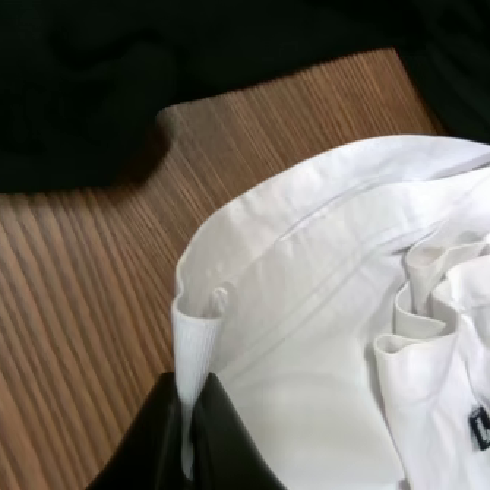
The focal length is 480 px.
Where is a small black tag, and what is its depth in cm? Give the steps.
Position in the image: (479, 421)
Edge pixels: (474, 410), (489, 447)
Apparent size = sqrt((489 - 474)^2 + (447 - 410)^2) = 40 px
Physical size: about 2.0 cm
Distance from the camera = focal length * physical size / apparent size = 480 * 2.0 / 40 = 24.0 cm
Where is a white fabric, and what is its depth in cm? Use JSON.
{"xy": [382, 277], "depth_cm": 22.9}
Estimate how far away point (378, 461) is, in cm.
22.0
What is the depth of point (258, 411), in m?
0.22
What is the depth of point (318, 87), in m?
0.25
